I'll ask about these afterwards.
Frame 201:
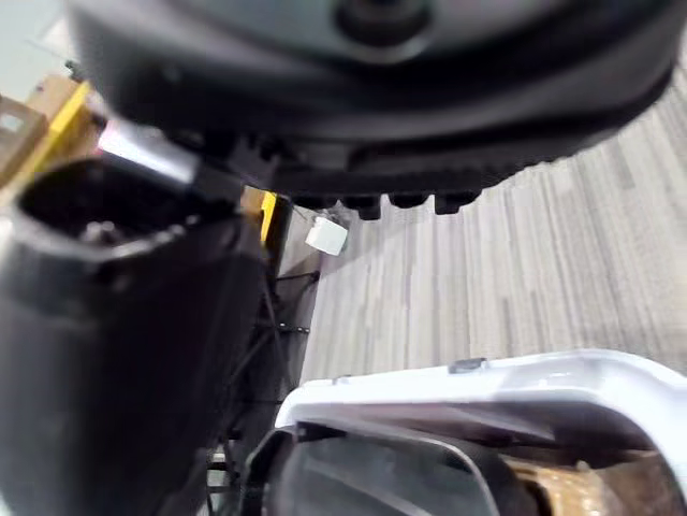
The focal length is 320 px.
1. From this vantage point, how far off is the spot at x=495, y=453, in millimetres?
147mm
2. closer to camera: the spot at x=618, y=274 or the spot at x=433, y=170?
The spot at x=433, y=170
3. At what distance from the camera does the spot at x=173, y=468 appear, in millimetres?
68mm
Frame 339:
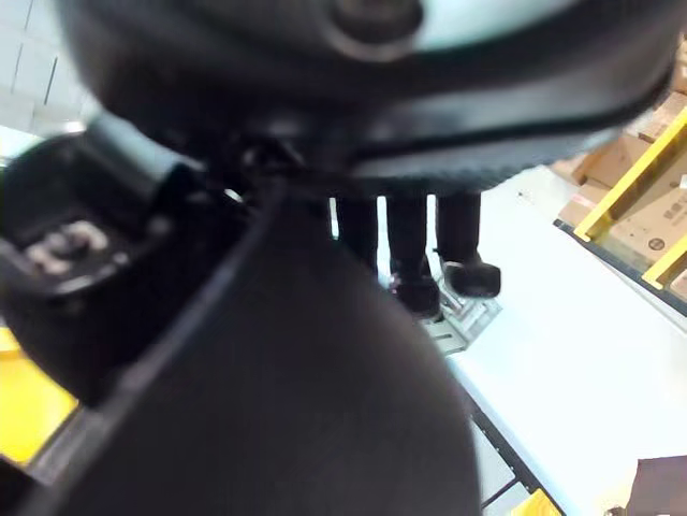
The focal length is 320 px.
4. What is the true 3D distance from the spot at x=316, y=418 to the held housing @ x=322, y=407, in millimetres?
2mm
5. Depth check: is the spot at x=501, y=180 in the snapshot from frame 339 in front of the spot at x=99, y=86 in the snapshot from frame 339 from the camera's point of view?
Nope
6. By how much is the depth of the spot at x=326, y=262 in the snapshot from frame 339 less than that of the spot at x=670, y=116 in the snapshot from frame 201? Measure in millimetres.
532mm
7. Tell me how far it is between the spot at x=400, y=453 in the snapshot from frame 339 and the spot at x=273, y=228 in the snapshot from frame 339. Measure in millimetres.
47mm
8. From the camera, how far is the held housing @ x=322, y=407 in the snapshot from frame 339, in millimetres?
52mm
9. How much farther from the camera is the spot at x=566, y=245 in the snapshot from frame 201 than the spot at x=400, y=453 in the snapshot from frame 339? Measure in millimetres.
636mm
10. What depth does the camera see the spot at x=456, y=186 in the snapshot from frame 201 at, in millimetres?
77mm
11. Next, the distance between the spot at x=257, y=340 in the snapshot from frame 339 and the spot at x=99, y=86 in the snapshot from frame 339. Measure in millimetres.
47mm
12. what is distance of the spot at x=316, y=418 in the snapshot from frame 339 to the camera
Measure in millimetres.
51mm
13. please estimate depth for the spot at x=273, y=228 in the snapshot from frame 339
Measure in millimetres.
61mm
